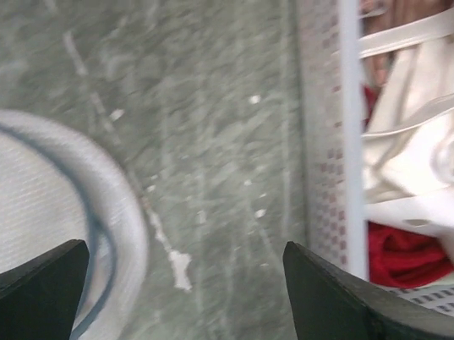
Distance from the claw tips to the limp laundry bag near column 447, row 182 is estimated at 8 inches.
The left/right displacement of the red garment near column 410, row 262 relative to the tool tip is 7 inches right.
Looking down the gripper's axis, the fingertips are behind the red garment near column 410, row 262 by 3 inches.
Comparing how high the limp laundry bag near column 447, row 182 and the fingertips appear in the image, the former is higher.
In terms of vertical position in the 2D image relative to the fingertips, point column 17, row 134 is further up.
